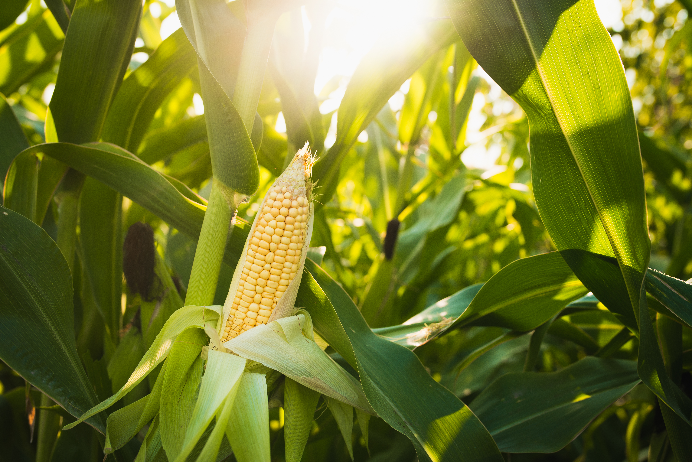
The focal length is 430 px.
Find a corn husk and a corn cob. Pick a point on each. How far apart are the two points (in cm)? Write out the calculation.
Corn husk: pixel (298, 358), depth ~ 33.0 cm
Corn cob: pixel (273, 248), depth ~ 35.3 cm
Offset in the image plane ~ 8.7 cm
Depth offset = 35.3 - 33.0 = 2.3 cm
Total distance = sqrt(offset in the image plane**2 + depth offset**2) = sqrt(8.7**2 + 2.3**2) = 9.0 cm
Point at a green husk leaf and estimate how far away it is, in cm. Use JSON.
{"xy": [158, 351], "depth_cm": 32.8}
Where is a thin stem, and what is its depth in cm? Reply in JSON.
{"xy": [211, 245], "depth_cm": 35.7}
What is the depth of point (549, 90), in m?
0.36
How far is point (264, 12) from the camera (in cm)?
36.5
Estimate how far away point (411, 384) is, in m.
0.40
